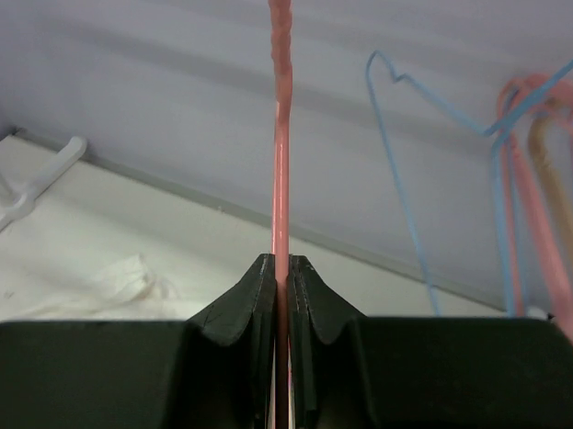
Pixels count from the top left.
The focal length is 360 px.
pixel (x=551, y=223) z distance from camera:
31.9 centimeters
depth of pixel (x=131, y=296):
57.9 centimeters
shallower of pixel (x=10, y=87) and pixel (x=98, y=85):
Pixel (x=98, y=85)
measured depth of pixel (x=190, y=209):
69.9 centimeters
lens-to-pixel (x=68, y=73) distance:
62.8 centimeters
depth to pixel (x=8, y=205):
63.7 centimeters
